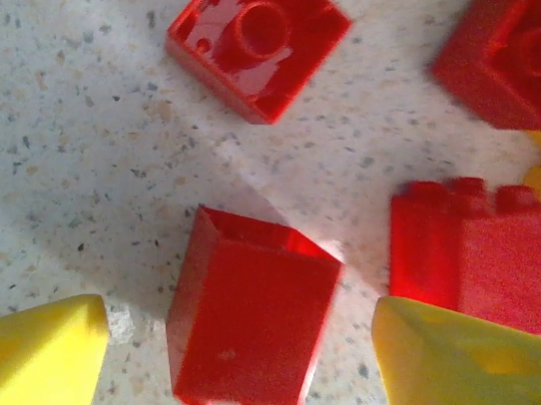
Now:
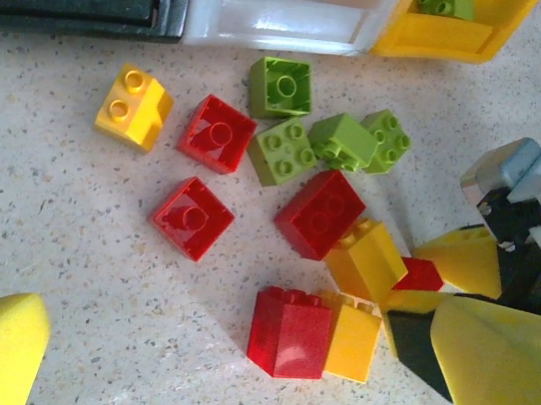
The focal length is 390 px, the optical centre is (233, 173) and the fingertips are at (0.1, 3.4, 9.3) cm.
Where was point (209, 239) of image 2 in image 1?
[297, 80]
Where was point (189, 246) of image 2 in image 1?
[257, 97]
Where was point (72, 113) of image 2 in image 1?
out of view
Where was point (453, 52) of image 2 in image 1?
out of view
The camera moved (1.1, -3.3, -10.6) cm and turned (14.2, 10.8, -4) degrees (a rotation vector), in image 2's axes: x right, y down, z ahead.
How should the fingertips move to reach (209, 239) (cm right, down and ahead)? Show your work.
Same point in image 1: (297, 80)
Lens distortion: small
With the camera's turn undone = (297, 80) rotated by (-14.2, -10.8, 4) degrees = (225, 181)
Shift in y = 181 - 239 = -58 px
Pixels from centre = 181 - 173 = 8 px
Depth = (focal length · move down - pixels from centre · move ahead) / shift = (390 · (-3.3) - 8 · (-10.6)) / (-58) = (-1287 - (-84.8)) / (-58) = -1202.2 / (-58) = 20.7 cm
Right of the camera = (x - centre x) · depth / focal length = (209 - 233) · 20.7 / 390 = -1.3 cm
Down from the camera = (y - centre y) · depth / focal length = (239 - 173) · 20.7 / 390 = 3.5 cm
Offset = (right, down, depth) - fingertips = (-1.3, 3.5, 20.7) - (0.1, 3.4, 9.3) = (-1.4, 0.1, 11.4) cm
Is that point where the fingertips would close? no
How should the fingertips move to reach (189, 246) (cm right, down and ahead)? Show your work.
Same point in image 1: (257, 97)
Lens distortion: small
With the camera's turn undone = (257, 97) rotated by (-14.2, -10.8, 4) degrees = (185, 194)
Shift in y = 194 - 246 = -52 px
Pixels from centre = 194 - 173 = 21 px
Depth = (focal length · move down - pixels from centre · move ahead) / shift = (390 · (-3.3) - 21 · (-10.6)) / (-52) = (-1287 - (-222.6)) / (-52) = -1064.4 / (-52) = 20.5 cm
Right of the camera = (x - centre x) · depth / focal length = (189 - 233) · 20.5 / 390 = -2.3 cm
Down from the camera = (y - centre y) · depth / focal length = (246 - 173) · 20.5 / 390 = 3.8 cm
Offset = (right, down, depth) - fingertips = (-2.3, 3.8, 20.5) - (0.1, 3.4, 9.3) = (-2.4, 0.4, 11.2) cm
Is that point where the fingertips would close? no
